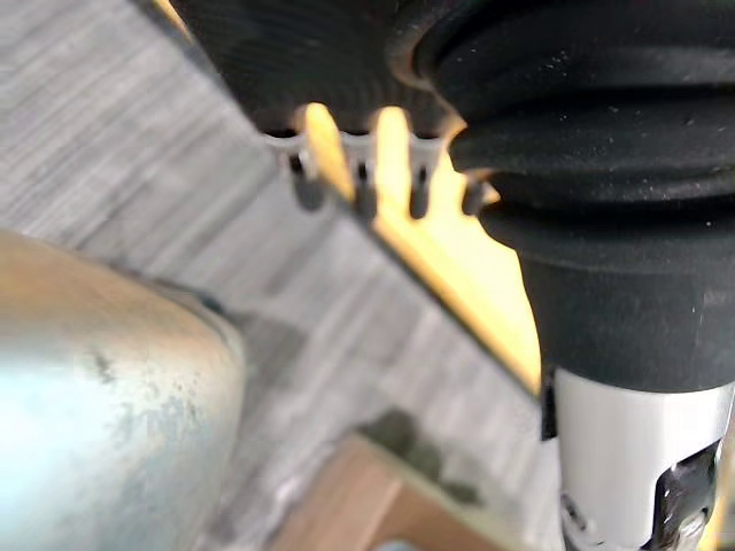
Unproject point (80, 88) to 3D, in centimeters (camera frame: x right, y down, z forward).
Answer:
(-37.7, -25.0, 43.8)

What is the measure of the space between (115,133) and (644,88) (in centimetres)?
58.3

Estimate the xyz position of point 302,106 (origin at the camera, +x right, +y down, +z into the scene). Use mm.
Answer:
(-21, -49, 95)

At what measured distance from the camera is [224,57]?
7.4 cm

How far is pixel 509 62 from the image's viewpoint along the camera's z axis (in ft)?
0.179

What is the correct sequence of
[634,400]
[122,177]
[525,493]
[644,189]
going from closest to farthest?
[644,189] → [634,400] → [122,177] → [525,493]

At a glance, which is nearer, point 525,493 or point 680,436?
point 680,436

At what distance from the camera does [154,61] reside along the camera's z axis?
47.2 cm

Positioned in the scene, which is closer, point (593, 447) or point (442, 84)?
point (442, 84)

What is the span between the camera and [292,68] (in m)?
0.078

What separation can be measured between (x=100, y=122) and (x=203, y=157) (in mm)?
123

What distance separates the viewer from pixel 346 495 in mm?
499

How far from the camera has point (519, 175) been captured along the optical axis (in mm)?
70

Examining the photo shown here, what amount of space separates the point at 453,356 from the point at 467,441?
0.178m

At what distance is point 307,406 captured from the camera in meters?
0.563

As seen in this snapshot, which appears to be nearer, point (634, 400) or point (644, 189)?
point (644, 189)

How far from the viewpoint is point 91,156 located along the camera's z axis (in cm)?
44.4

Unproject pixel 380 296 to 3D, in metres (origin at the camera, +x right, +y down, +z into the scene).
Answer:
(0.005, 0.019, 0.625)

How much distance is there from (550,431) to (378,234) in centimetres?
52.3

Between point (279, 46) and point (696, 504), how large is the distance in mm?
152

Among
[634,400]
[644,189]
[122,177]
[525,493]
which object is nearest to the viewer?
[644,189]

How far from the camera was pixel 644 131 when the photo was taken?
4.8cm

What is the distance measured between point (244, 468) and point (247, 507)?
0.191 ft
